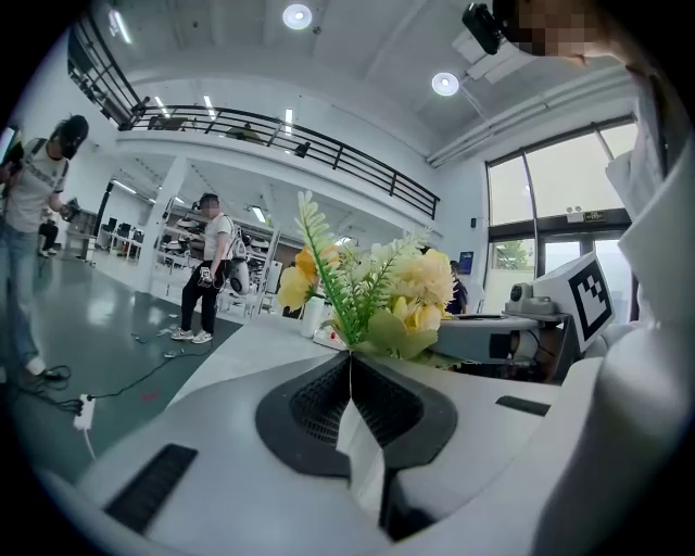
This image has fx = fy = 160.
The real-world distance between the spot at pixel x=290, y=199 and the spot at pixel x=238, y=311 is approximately nine feet.
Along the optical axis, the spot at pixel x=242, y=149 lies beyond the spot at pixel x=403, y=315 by six feet.
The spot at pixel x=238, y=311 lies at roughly nine feet from the camera.
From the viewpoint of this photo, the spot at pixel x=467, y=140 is eight feet away.
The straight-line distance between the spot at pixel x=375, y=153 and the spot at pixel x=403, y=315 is fourteen feet.
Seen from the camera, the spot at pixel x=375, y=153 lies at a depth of eleven feet.
